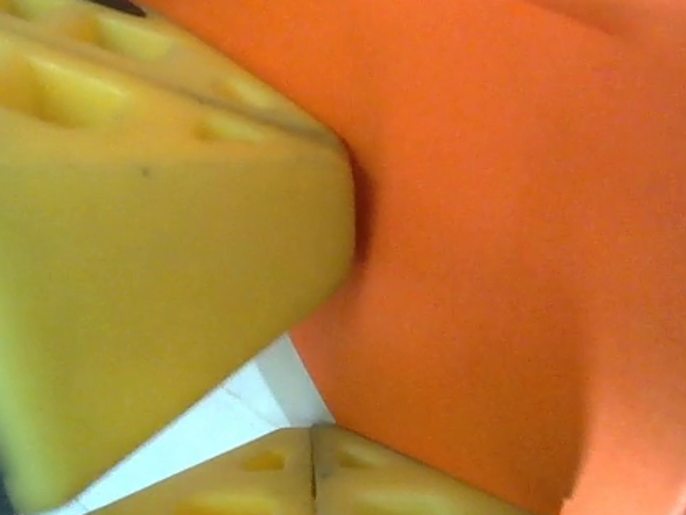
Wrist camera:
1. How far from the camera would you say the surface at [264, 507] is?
approximately 7.2 cm
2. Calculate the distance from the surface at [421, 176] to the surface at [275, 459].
approximately 4.2 cm
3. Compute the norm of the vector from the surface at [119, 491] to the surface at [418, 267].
approximately 12.0 cm
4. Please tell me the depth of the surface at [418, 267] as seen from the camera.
approximately 6.6 cm
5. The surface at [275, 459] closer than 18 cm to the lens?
yes
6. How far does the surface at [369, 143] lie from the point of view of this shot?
approximately 6.3 cm
